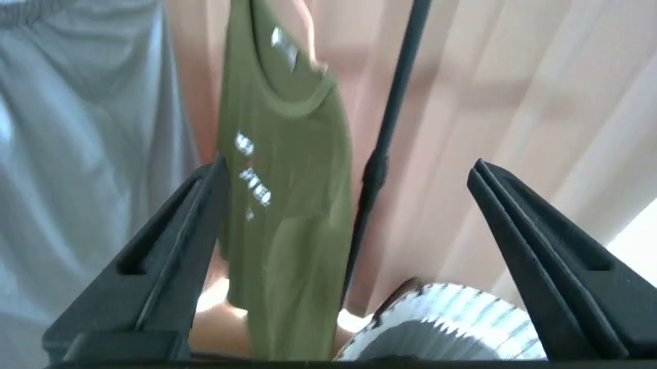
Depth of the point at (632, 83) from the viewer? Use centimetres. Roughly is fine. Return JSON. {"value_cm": 67}
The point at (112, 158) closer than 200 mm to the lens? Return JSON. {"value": false}
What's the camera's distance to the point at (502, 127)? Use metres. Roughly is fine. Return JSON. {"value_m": 0.75}
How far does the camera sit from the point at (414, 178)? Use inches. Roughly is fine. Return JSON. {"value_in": 33}
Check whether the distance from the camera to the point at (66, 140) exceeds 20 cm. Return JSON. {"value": true}
